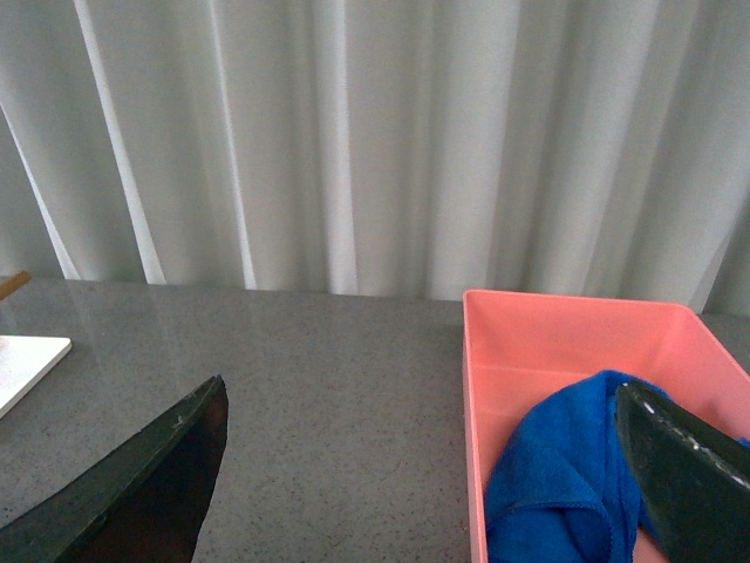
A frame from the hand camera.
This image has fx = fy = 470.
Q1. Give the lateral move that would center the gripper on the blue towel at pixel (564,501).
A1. 12.6 cm to the right

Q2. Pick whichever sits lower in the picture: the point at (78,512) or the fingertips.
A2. the point at (78,512)

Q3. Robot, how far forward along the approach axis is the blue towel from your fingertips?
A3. approx. 13.4 cm

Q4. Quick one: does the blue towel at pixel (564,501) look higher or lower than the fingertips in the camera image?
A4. lower

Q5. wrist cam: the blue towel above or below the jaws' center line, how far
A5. 22.7 cm down

